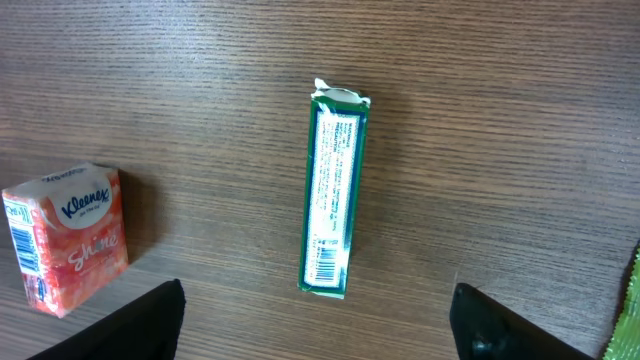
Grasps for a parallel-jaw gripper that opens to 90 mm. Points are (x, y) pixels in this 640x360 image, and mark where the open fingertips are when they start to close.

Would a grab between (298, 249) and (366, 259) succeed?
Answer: Yes

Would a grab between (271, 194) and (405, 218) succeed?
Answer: Yes

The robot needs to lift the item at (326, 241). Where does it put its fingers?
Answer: [[296, 177], [383, 189]]

